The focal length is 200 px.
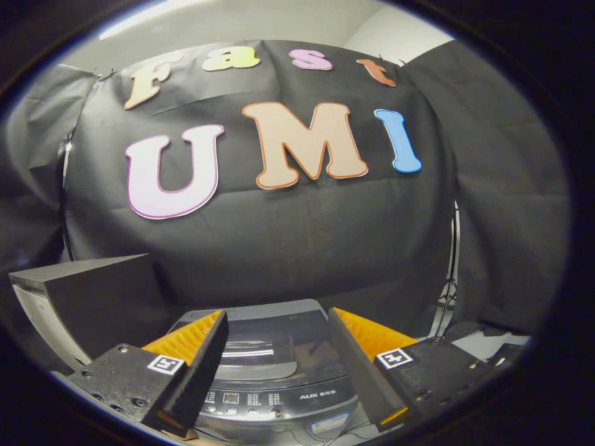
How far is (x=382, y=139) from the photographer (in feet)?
1.571

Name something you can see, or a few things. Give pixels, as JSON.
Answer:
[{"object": "washing machine", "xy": [274, 396]}, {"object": "dark box", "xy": [88, 297]}]

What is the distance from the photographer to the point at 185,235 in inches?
16.13

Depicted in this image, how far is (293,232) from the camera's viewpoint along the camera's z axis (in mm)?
448

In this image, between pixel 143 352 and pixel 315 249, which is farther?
pixel 315 249

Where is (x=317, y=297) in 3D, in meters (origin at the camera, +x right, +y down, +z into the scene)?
(0.051, 0.201, 0.452)

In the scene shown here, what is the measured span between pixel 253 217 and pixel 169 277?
265mm

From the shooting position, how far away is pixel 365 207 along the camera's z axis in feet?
1.532

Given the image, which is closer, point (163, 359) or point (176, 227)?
point (163, 359)

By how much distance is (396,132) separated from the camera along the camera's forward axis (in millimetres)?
488

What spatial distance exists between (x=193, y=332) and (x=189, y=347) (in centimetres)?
1.8

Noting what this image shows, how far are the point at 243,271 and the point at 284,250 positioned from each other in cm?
10.7

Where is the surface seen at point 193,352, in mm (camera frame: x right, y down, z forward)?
(-53, 79, 75)

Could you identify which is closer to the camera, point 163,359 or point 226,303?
point 163,359

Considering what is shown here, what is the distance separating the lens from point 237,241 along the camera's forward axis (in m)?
0.428

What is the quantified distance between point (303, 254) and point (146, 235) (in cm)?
38.3

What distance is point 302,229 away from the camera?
45.1cm

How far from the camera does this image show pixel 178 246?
40.7 centimetres
